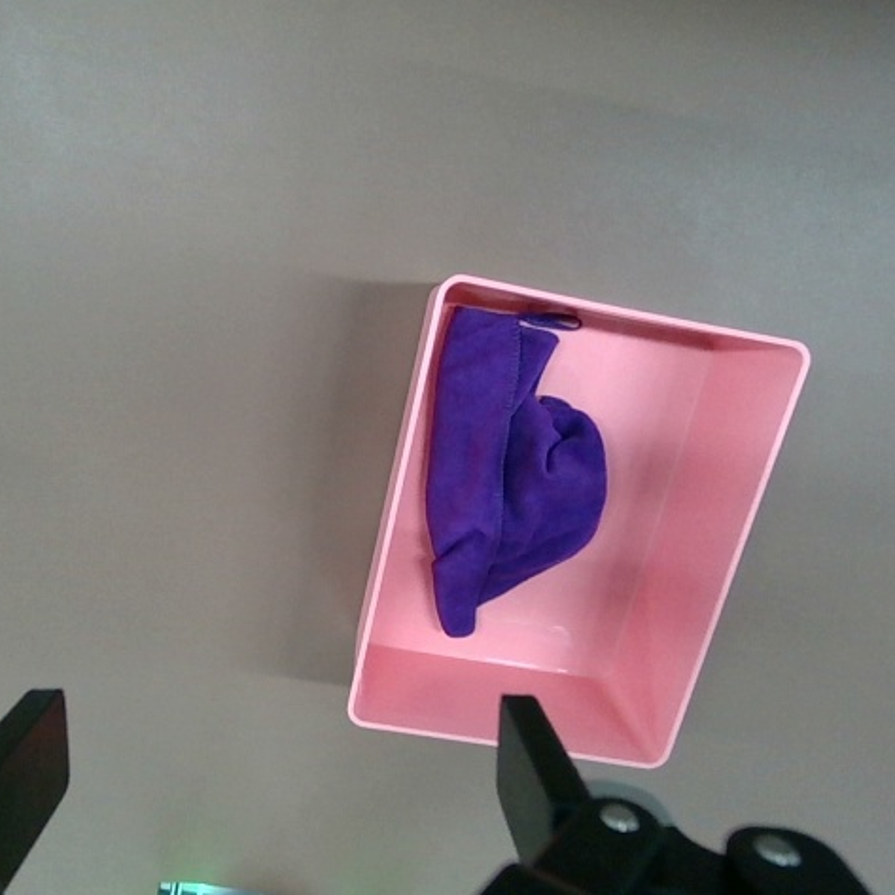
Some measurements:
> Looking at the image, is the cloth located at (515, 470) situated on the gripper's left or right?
right
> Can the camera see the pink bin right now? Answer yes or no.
yes
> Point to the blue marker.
There isn't a blue marker in this view.
